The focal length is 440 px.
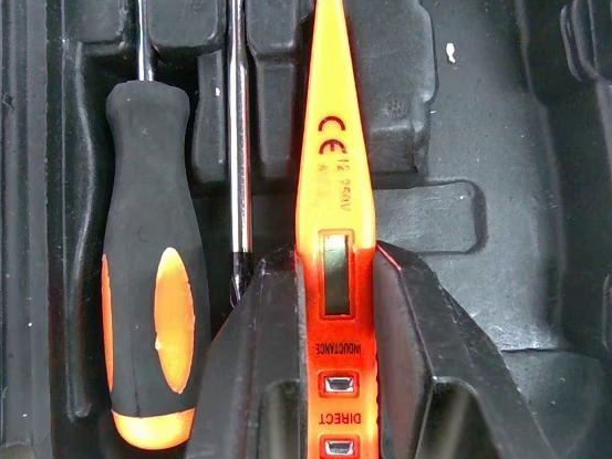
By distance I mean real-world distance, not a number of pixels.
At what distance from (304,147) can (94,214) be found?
51 millimetres

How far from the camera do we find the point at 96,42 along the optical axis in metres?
0.10

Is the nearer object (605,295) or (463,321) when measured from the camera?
(463,321)

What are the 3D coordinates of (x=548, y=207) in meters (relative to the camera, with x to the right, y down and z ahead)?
(0.064, -0.006, 0.115)

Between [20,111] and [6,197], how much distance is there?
1.9 cm

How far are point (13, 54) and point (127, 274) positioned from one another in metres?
0.06

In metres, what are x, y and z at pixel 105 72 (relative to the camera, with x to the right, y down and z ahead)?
(-0.049, -0.038, 0.105)

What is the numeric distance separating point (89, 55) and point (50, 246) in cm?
4.6

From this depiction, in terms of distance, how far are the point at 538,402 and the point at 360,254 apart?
64 millimetres

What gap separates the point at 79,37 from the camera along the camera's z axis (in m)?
0.10

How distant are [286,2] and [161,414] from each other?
0.317 ft

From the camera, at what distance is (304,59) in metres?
0.10

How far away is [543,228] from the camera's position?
0.377ft

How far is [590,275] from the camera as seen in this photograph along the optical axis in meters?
0.10

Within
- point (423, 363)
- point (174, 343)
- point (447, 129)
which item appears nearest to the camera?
point (423, 363)

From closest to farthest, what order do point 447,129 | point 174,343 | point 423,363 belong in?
point 423,363
point 174,343
point 447,129

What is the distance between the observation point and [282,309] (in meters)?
0.07

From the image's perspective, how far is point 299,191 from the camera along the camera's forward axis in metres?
0.09

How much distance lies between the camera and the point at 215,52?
103mm

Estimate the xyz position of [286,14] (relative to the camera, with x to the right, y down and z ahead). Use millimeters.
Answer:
(-5, -50, 100)

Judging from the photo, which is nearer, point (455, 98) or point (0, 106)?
point (0, 106)

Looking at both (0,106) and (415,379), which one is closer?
(415,379)

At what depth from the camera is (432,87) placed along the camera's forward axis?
0.10 m
